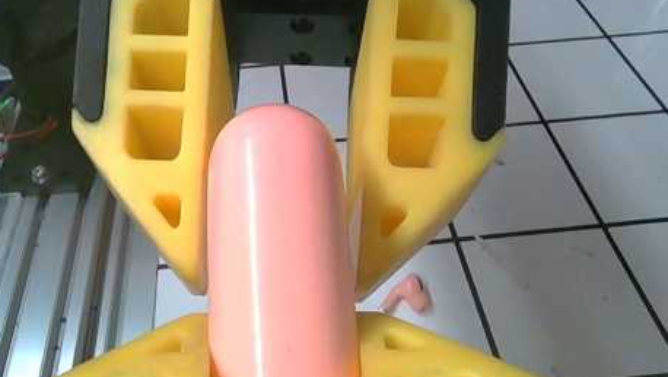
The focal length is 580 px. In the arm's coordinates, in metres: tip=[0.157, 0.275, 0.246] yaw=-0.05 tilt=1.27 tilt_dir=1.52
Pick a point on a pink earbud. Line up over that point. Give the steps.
Pink earbud: at (410, 291)
Going straight down, the gripper lands at: (285, 349)
Error right in the image ≈ 0.077 m
Error up in the image ≈ 0.144 m
Image right, in the arm's axes = (cos(yaw), sin(yaw)) = (cos(-0.05), sin(-0.05)) = (0.999, -0.050)
Image up, in the arm's axes = (-sin(yaw), cos(yaw)) = (0.050, 0.999)
Move = error right * image right + error up * image up = 0.077 * (0.999, -0.050) + 0.144 * (0.050, 0.999) = (0.084, 0.140) m
Target = tip + move = (0.157, 0.275) + (0.084, 0.140) = (0.241, 0.415) m
Distance to move = sqrt(0.084^2 + 0.140^2) = 0.163 m
Already lined up (within 0.02 m)? 0.163 >= 0.02, so no
